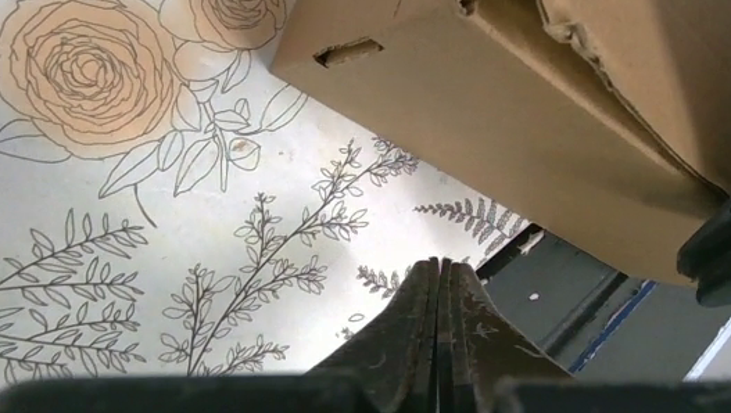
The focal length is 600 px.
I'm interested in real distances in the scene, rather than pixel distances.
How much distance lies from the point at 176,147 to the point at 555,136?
9.8 centimetres

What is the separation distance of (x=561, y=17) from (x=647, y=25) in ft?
0.09

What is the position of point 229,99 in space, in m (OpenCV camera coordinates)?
(-0.037, -0.030, 0.171)

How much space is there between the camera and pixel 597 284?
0.24 m

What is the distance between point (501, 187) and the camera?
192 mm

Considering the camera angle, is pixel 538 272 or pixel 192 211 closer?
pixel 192 211

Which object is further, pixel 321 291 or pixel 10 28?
pixel 321 291

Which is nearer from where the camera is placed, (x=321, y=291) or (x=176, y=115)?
(x=176, y=115)

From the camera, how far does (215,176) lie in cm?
17.1

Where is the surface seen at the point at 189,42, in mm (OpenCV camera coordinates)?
(-46, -43, 165)

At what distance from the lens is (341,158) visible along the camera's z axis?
0.19 metres

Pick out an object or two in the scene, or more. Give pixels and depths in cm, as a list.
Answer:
- paper box [530,71]: 10.7 cm

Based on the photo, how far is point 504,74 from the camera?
0.11 m

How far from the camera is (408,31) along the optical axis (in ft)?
0.37

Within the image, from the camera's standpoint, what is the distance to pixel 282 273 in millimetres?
182

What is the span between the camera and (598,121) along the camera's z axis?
0.11 metres

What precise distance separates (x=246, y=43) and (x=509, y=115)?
3.18 inches

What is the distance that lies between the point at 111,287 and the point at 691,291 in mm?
251
